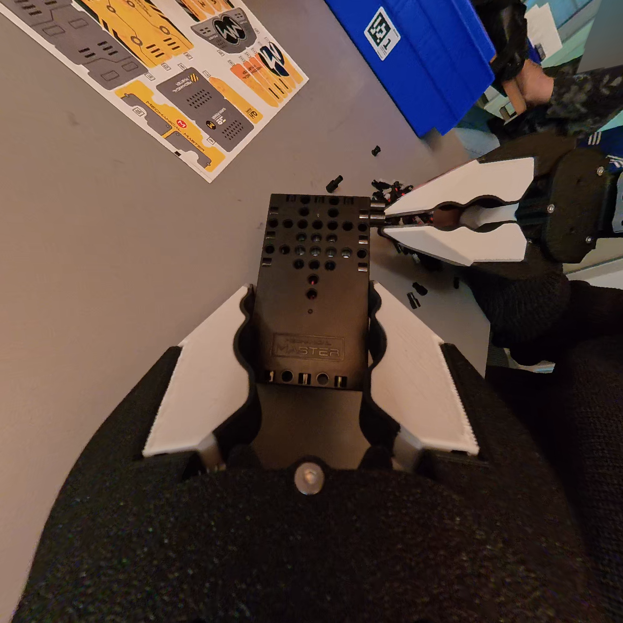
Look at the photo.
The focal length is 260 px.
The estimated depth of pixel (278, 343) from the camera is 4.8 in.
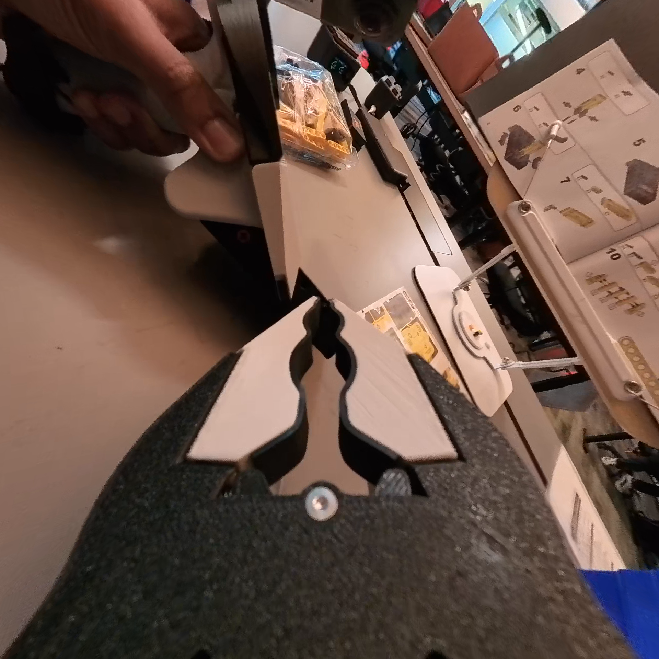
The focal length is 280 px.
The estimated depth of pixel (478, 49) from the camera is 64.0 in.
